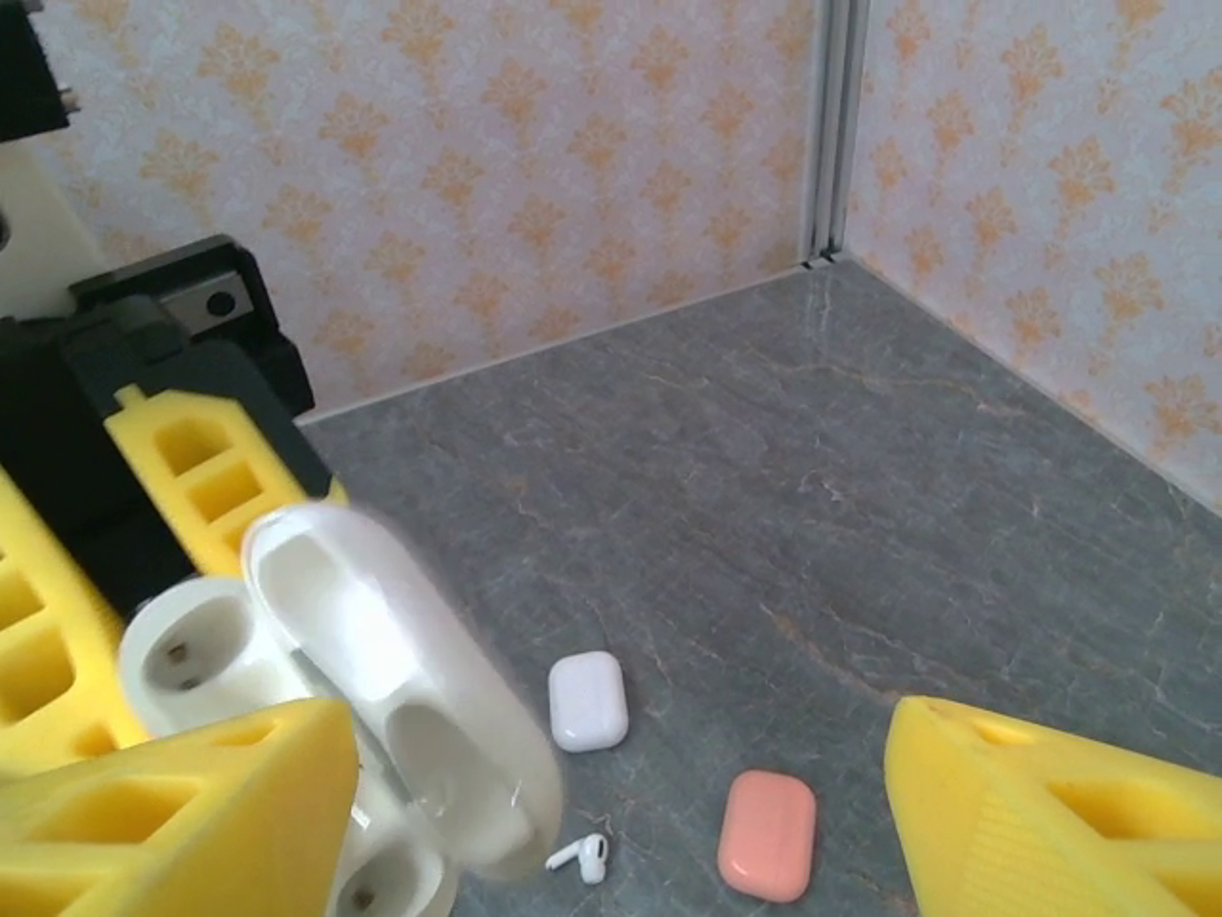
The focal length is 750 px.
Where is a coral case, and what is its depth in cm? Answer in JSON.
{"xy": [768, 833], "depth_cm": 36.8}
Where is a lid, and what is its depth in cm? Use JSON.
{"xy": [392, 677], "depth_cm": 9.8}
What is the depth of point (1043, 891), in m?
0.061
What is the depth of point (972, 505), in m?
0.537
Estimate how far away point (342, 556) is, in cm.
10.0
